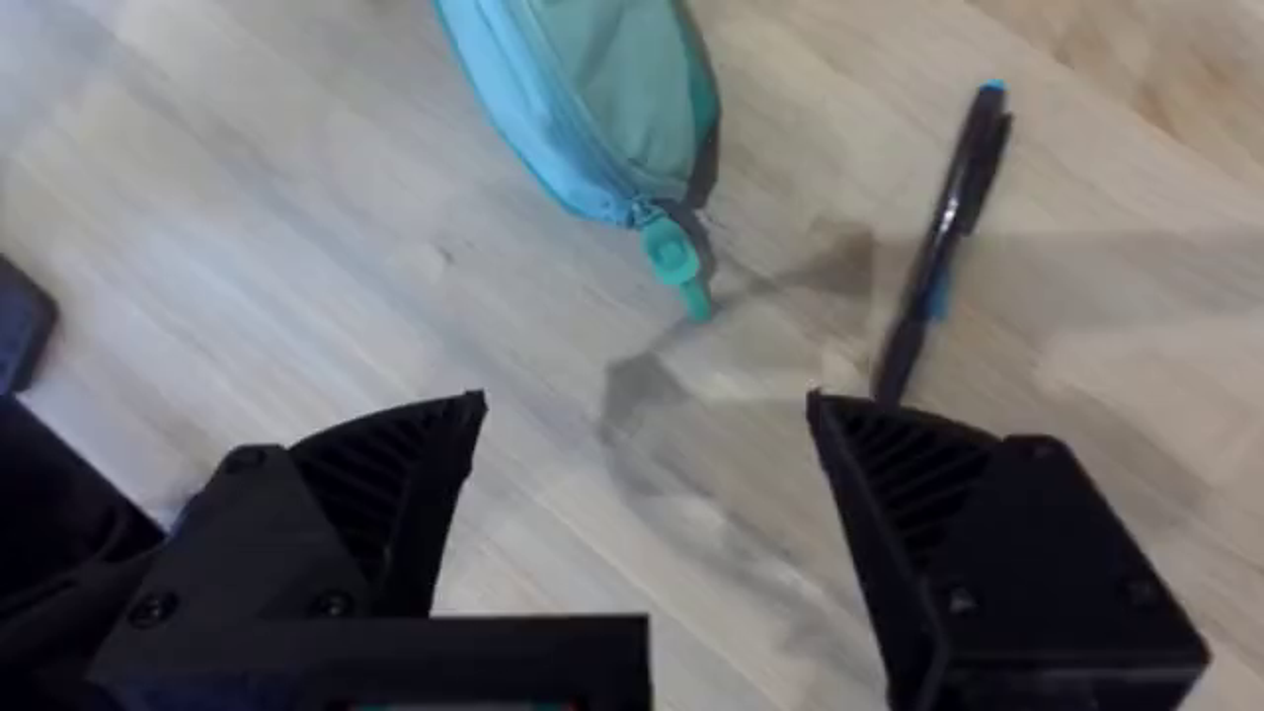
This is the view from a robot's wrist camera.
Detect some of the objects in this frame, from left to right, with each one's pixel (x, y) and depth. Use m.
teal pencil case: [611, 105], 0.246 m
black pen: [986, 131], 0.275 m

